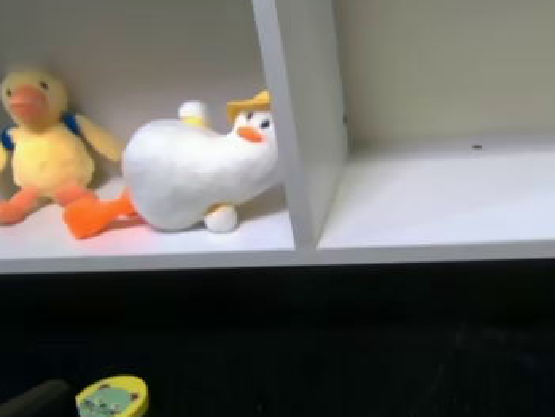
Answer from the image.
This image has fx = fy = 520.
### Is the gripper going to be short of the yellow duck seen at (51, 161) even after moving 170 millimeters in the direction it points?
yes

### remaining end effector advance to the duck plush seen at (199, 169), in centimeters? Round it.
The duck plush seen at (199, 169) is 25 centimeters ahead.

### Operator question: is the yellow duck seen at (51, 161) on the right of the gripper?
no

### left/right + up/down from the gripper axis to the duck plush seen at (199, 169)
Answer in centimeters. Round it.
The in-plane displacement from the gripper axis to the duck plush seen at (199, 169) amounts to 9 centimeters to the left and 5 centimeters down.

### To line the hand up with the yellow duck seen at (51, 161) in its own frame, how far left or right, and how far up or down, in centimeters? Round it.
The alignment correction needed for the yellow duck seen at (51, 161) in the tool frame is 23 centimeters to the left and 7 centimeters down.

